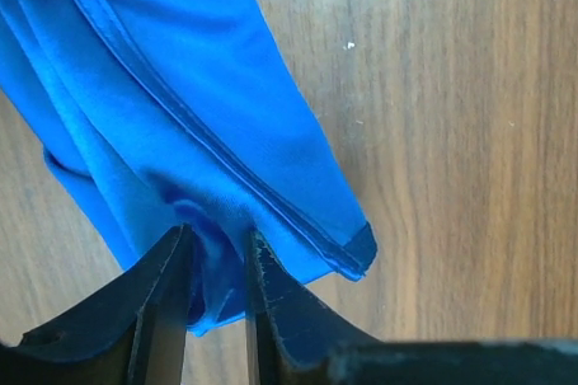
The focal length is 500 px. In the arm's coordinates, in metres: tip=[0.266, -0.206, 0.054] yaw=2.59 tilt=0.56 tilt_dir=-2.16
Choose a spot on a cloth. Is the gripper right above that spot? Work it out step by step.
Cloth: pixel (132, 52)
Going straight down, the gripper lands at: (217, 226)
Gap right in the image ≈ -0.027 m
Gap up in the image ≈ 0.053 m
Image right, in the arm's axes = (cos(yaw), sin(yaw)) = (cos(2.59), sin(2.59)) = (-0.852, 0.524)
Image up, in the arm's axes = (-sin(yaw), cos(yaw)) = (-0.524, -0.852)
Move = gap right × image right + gap up × image up = -0.027 × (-0.852, 0.524) + 0.053 × (-0.524, -0.852) = (-0.005, -0.059) m
Goal = tip + move = (0.266, -0.206) + (-0.005, -0.059) = (0.261, -0.265) m
Length of the move = √((-0.005)² + (-0.059)²) = 0.059 m
Lined up (within 0.02 m)? 0.059 ≥ 0.02, so no
